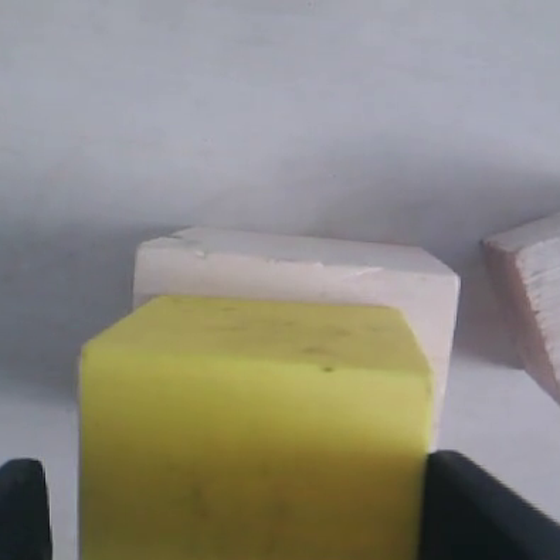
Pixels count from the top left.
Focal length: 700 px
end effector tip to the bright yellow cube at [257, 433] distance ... 14 mm
